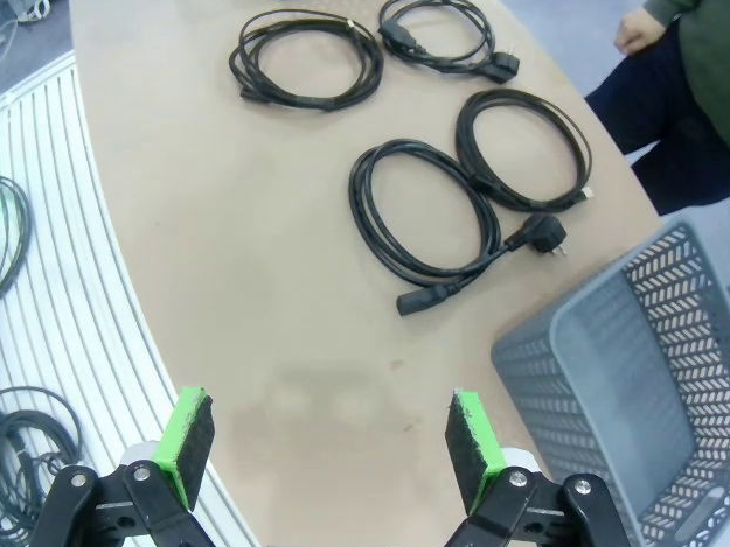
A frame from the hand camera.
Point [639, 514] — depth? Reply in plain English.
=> Relative to the camera, point [639, 514] sits at a depth of 14.3 inches.
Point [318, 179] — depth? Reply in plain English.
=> Relative to the camera, point [318, 179] sits at a depth of 16.4 inches.
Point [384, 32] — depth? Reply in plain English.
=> Relative to the camera, point [384, 32] sits at a depth of 17.3 inches.
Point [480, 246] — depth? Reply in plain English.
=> Relative to the camera, point [480, 246] sits at a depth of 16.5 inches.
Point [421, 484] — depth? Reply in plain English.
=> Relative to the camera, point [421, 484] sits at a depth of 13.9 inches.
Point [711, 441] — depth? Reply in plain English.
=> Relative to the camera, point [711, 441] sits at a depth of 14.5 inches.
